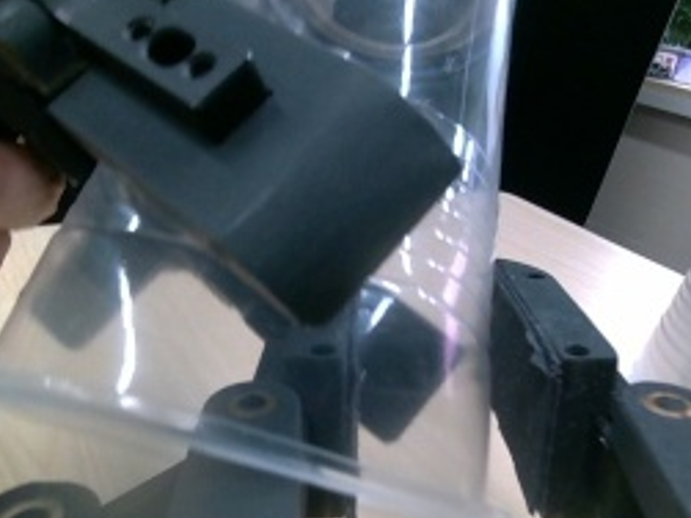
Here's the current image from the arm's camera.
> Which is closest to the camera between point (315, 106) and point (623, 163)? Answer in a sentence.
Point (315, 106) is the nearer one.
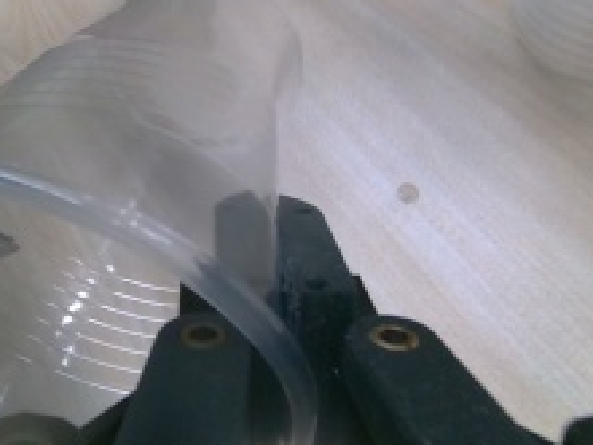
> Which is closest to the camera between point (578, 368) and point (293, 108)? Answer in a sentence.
Point (578, 368) is the nearer one.
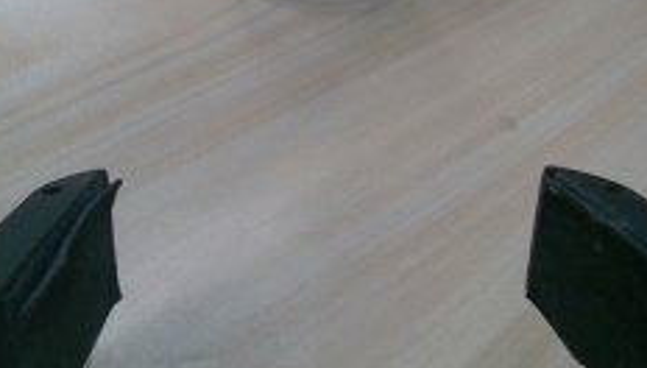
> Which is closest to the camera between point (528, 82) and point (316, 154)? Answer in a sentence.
Point (316, 154) is the nearer one.
